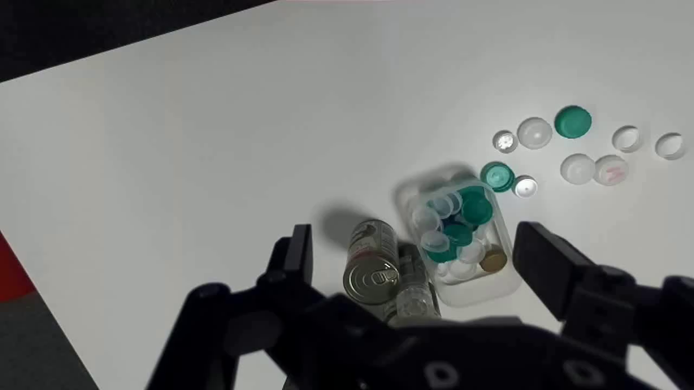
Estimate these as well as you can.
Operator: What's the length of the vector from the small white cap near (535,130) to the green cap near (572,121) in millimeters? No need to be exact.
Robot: ~42 mm
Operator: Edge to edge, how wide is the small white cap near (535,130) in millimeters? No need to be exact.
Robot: 44 mm, roughly.
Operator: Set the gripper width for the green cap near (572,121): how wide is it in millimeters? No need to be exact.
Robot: I'd put it at 44 mm.
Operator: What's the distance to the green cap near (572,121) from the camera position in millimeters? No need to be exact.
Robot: Somewhere near 470 mm.
